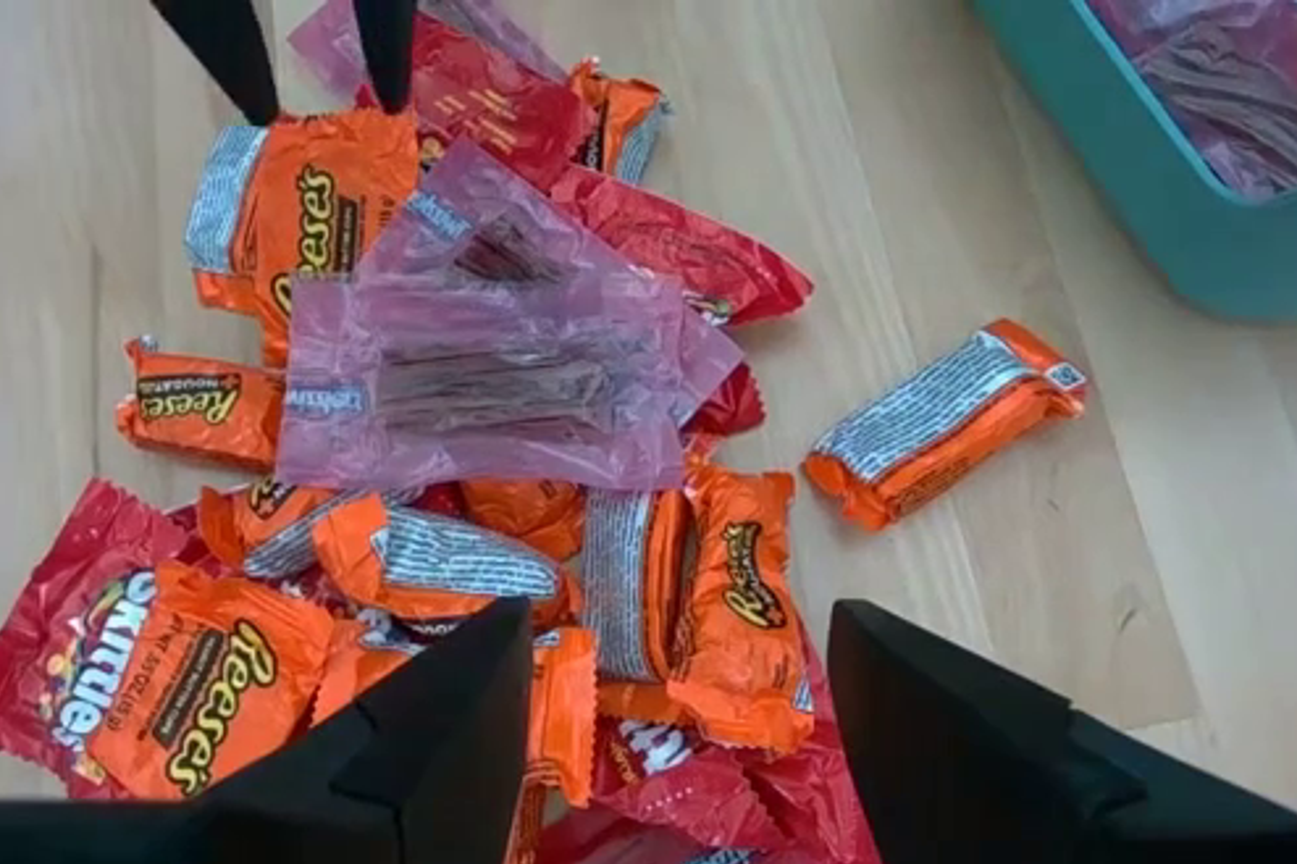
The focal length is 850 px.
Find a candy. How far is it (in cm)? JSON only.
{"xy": [907, 445], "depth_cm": 22.8}
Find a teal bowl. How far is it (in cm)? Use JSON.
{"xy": [1279, 258], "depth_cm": 19.8}
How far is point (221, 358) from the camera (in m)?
0.278
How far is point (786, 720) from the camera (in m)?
0.206
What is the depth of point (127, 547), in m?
0.243
